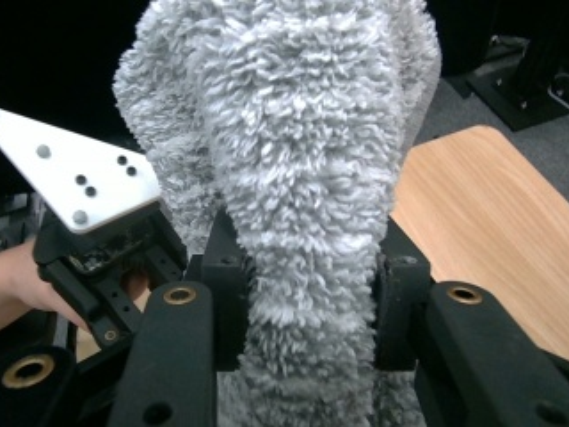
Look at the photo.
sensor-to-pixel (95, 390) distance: 6.1 cm
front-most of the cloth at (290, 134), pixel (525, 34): the cloth at (290, 134)
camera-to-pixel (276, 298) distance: 7.7 cm
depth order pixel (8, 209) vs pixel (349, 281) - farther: pixel (8, 209)
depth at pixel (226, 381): 8.1 cm
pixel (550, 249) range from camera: 43.4 cm
